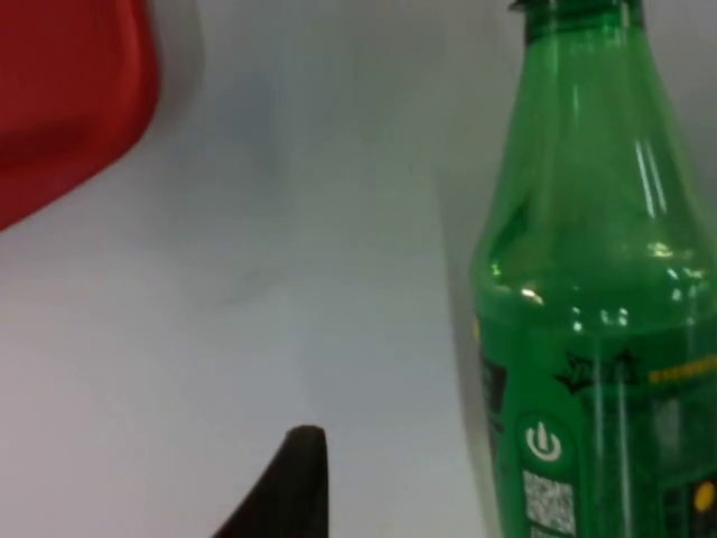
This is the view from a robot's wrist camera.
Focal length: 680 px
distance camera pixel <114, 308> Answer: 0.207 metres.
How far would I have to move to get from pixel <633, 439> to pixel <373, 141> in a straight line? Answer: 0.104 metres.
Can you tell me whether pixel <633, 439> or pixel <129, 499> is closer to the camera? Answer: Pixel <633, 439>.
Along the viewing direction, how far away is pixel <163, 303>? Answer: 0.207 metres.
